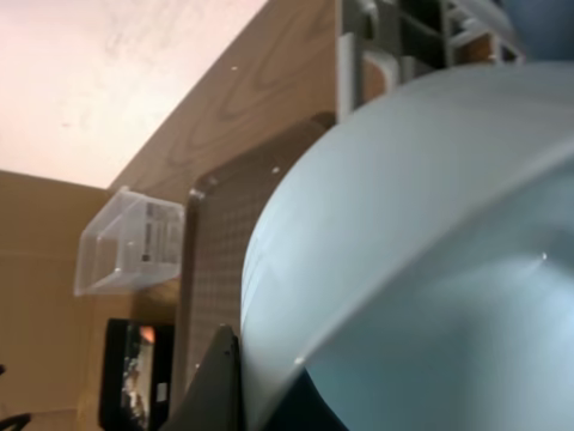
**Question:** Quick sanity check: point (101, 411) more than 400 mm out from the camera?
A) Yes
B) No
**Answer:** A) Yes

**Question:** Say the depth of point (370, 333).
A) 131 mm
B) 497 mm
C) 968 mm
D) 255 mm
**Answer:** A) 131 mm

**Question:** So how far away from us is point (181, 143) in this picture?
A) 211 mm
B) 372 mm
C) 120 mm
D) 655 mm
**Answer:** D) 655 mm

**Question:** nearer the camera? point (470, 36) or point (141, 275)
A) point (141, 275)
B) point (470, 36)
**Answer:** B) point (470, 36)

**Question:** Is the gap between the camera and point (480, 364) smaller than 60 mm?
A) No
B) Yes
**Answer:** A) No

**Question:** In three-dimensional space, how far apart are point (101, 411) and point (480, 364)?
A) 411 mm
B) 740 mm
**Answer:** B) 740 mm

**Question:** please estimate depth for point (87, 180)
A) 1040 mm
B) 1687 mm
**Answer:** A) 1040 mm

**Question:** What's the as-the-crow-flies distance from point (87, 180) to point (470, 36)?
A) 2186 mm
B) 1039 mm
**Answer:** B) 1039 mm

